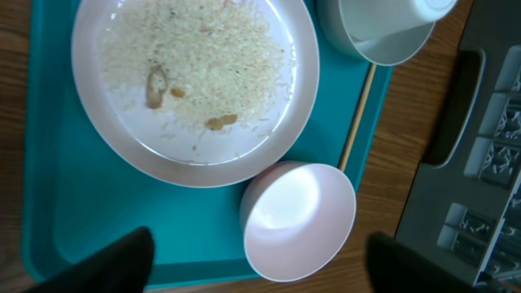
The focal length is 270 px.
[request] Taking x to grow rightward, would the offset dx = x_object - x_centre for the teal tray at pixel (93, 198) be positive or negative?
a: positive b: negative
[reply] b
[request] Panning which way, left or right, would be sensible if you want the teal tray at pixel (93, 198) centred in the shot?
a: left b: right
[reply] a
